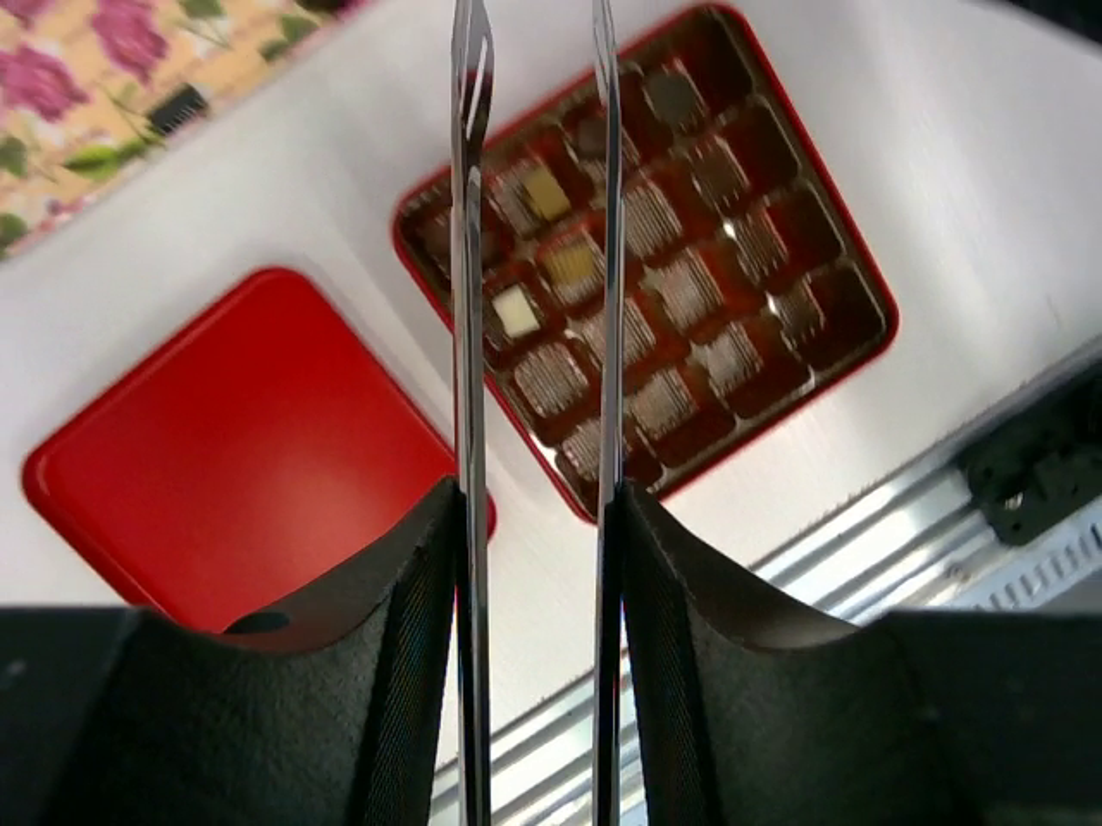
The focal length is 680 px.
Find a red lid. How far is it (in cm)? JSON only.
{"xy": [259, 451], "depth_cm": 35.7}
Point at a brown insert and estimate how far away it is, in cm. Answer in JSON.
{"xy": [760, 300], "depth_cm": 32.5}
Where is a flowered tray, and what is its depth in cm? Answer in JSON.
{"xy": [105, 78], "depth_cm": 31.7}
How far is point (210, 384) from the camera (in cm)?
34.8
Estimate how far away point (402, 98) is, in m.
0.34
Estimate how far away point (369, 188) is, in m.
0.34
